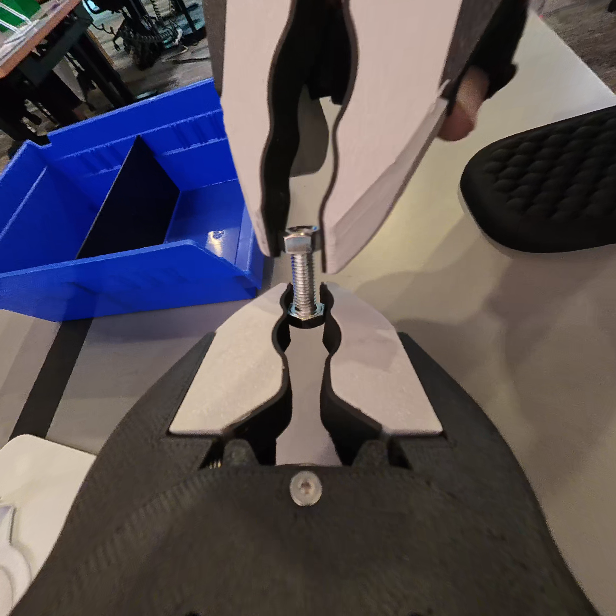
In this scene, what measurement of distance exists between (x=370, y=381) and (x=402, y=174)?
5.9cm

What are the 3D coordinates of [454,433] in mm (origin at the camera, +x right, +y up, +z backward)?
(35, -30, -62)

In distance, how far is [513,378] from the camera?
17.5 centimetres

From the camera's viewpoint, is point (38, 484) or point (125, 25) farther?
point (125, 25)

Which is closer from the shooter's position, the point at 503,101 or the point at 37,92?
the point at 503,101

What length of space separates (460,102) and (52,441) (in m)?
0.380

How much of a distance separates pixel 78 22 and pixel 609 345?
2.943 metres

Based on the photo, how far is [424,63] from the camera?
0.197 ft

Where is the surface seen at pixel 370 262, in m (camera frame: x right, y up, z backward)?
(0.058, 0.043, -0.242)

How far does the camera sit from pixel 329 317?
0.104 m

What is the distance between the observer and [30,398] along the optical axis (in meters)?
0.273

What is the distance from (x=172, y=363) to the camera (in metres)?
0.248

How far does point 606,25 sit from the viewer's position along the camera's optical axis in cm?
134.4

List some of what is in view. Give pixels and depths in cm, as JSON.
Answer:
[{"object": "silver bolt", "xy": [301, 276], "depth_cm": 10.3}, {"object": "hex nut", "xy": [304, 311], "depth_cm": 10.9}, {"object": "blue divided bin", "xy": [116, 266], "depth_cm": 18.7}, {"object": "black padded cushion", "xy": [540, 193], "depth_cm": 20.7}]

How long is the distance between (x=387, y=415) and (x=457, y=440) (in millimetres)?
16

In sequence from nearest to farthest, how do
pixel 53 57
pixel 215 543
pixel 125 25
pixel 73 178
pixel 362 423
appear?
pixel 215 543
pixel 362 423
pixel 73 178
pixel 53 57
pixel 125 25

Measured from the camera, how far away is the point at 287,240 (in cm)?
9.4

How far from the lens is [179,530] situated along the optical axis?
0.143ft
